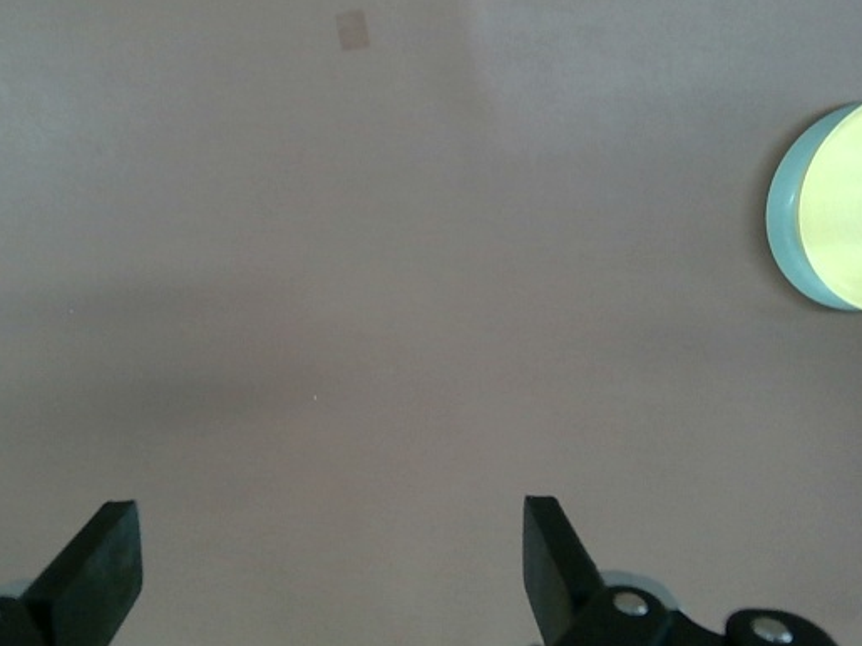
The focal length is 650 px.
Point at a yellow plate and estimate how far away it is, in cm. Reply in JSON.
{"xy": [851, 199], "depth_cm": 52.6}
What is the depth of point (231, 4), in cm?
52.8
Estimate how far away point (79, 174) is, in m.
0.550
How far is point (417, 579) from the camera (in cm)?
61.4
